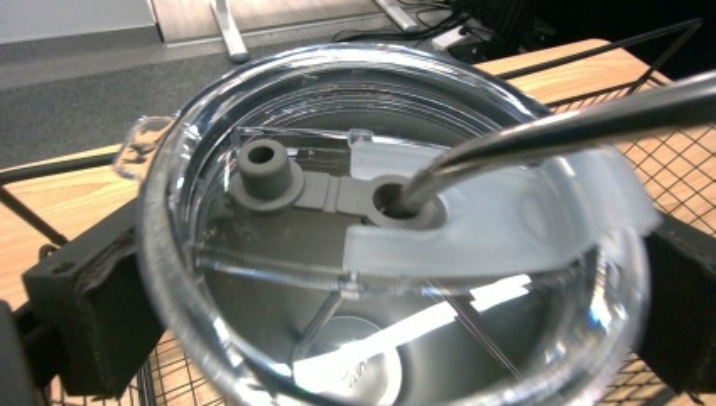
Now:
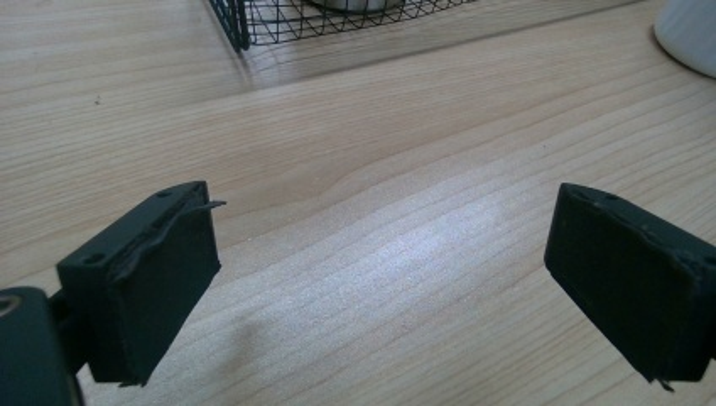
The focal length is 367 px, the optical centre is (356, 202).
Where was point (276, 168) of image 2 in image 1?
out of view
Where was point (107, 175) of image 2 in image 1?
out of view
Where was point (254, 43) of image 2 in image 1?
out of view
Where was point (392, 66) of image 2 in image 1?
out of view
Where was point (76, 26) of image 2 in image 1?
out of view
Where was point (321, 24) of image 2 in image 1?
out of view
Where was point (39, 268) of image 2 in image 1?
out of view
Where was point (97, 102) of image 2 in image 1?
out of view
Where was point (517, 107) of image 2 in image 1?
out of view
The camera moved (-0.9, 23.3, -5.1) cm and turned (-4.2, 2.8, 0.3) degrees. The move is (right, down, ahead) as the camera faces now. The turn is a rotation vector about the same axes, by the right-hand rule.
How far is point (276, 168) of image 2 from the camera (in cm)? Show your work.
Match in image 1: out of view, so can't triangulate
Depth ≈ 16.3 cm
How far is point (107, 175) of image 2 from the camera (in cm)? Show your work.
Match in image 1: out of view, so can't triangulate
Depth ≈ 15.1 cm
